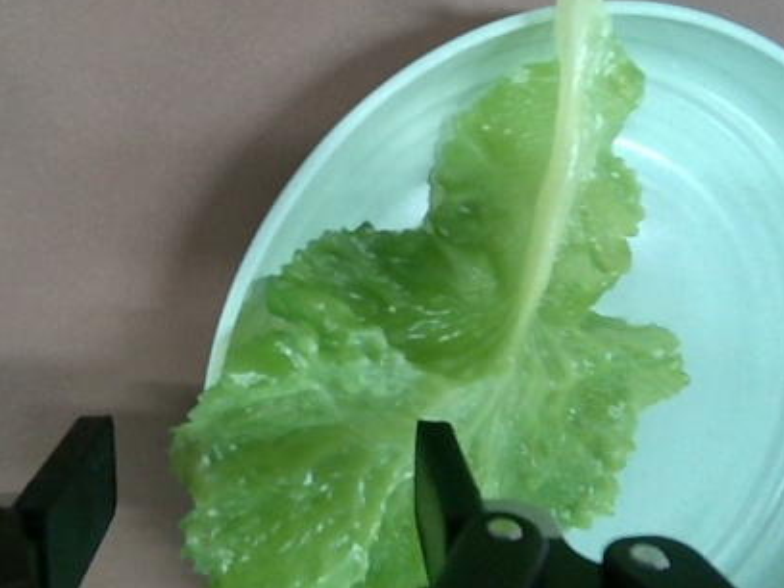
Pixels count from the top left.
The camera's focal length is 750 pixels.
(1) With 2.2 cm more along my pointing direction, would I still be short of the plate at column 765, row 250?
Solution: Yes.
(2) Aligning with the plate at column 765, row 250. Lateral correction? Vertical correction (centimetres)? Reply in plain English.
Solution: 14 cm to the right and 4 cm up should do it.
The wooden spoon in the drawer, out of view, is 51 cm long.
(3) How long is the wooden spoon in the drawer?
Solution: The wooden spoon in the drawer is 51 cm long.
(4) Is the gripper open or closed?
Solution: The gripper is open, with a wide gap between its fingers.
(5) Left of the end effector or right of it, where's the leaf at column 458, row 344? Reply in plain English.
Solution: Going by the photo, right.
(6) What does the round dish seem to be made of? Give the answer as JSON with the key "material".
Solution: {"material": "plastic"}
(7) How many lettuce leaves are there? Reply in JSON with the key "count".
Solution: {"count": 1}
